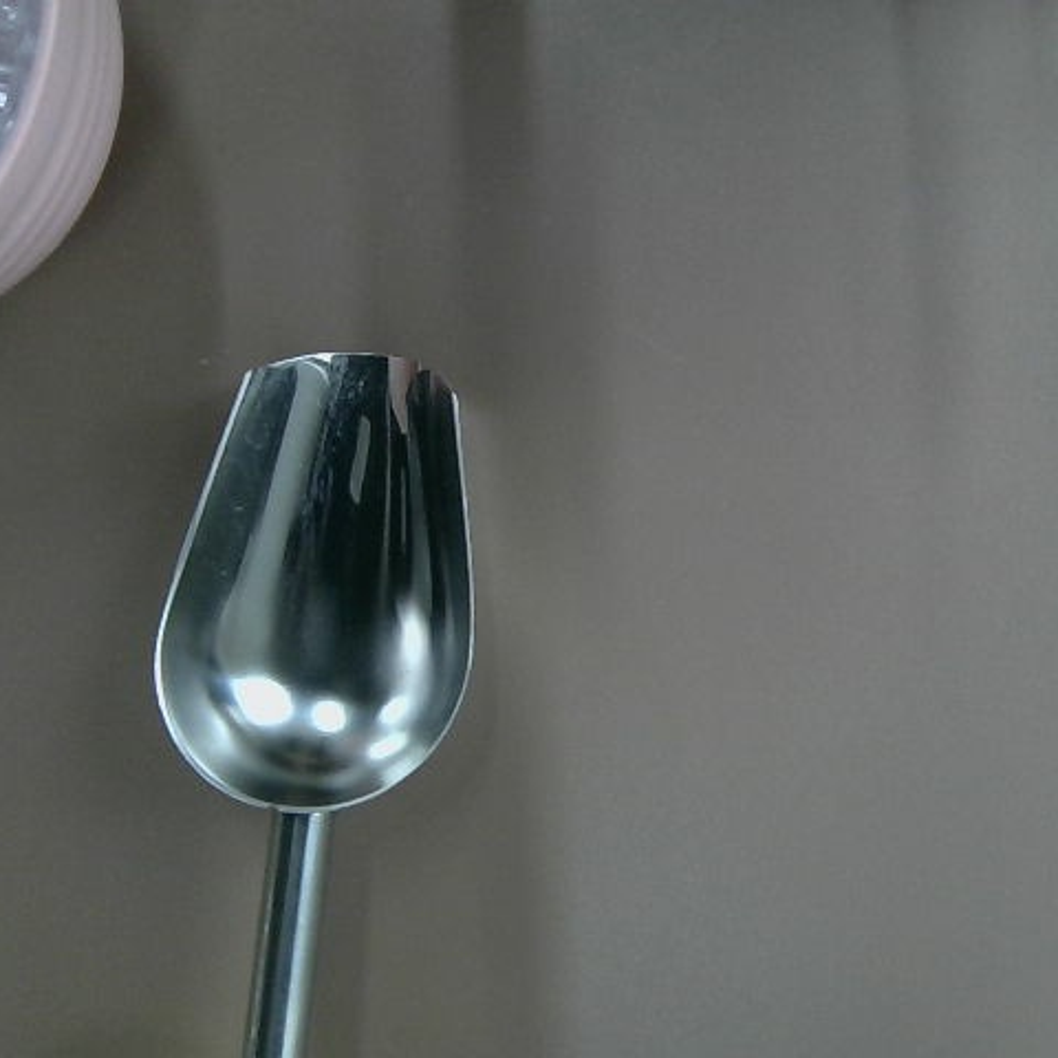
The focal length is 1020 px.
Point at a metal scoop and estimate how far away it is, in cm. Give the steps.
Pixel: (322, 585)
Edge pixels: (314, 355), (314, 946)
Apparent size = 946 - 355 = 591 px
Real size: about 19.0 cm
Distance = focal length * real size / apparent size = 1020 * 19.0 / 591 = 32.8 cm
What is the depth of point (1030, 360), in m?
0.350
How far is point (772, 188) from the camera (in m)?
0.349
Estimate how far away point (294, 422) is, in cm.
33.3
